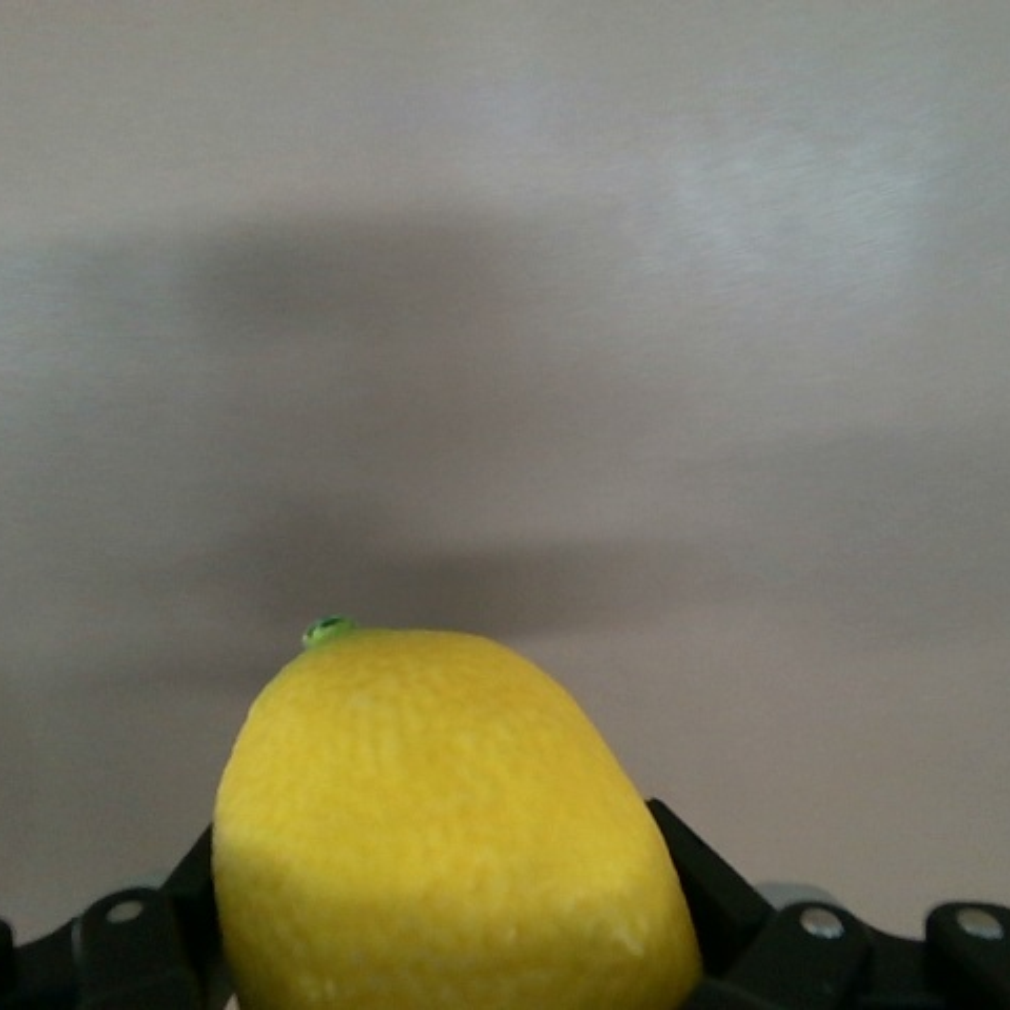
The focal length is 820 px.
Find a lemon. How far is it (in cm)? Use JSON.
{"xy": [436, 840], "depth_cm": 10.1}
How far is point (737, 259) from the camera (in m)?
0.23
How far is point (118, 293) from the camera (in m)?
0.24
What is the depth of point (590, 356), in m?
0.24
